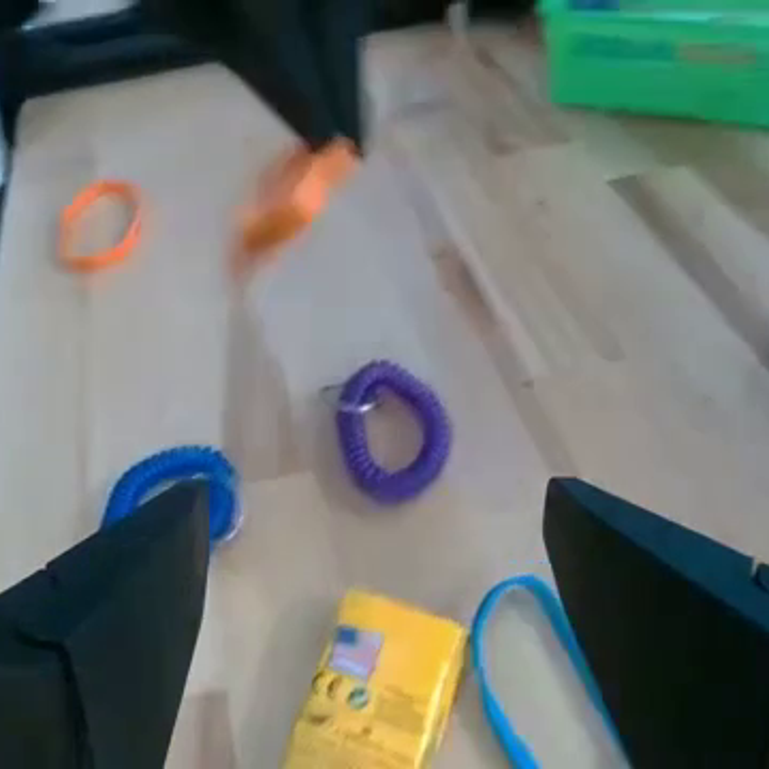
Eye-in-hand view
Up or down relative to the camera picture to get the arm pointing at the yellow block at <374, 673>?
Down

How far ahead, along the approach direction, is the yellow block at <374, 673> from the gripper fingers in cm?
About 5.6 cm

